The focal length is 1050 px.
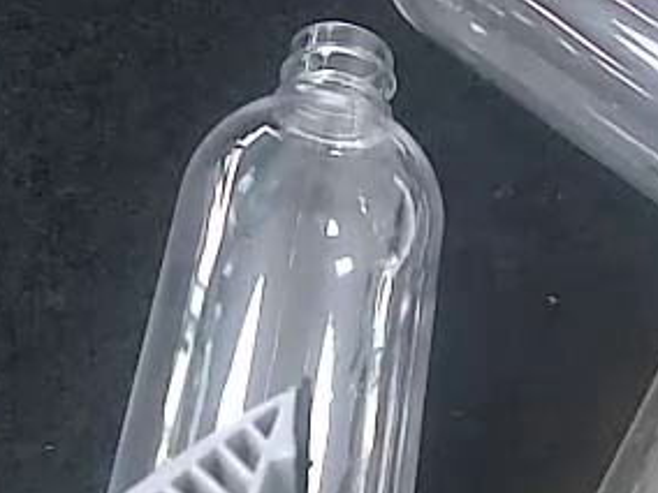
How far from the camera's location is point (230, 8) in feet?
0.722

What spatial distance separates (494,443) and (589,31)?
7.4cm

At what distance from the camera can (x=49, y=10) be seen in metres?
0.218

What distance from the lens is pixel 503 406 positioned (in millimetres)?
182

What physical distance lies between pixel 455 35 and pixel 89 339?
87 mm

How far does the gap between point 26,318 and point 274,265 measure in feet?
0.163

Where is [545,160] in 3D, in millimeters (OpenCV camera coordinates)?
(43, -17, 205)

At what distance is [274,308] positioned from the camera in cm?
16.6

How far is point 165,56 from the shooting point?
21.4 cm

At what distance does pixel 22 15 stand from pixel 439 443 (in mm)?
119

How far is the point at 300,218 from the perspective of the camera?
170mm

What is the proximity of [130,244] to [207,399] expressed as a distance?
42 millimetres

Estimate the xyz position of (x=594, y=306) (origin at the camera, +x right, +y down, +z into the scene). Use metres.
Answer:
(0.049, 0.011, 0.192)

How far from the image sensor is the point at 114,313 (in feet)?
0.625

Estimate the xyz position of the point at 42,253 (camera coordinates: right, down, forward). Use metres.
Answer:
(-0.051, 0.001, 0.195)

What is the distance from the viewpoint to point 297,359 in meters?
0.162

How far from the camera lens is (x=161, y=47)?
21.5 cm

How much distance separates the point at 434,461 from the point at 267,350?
0.120ft
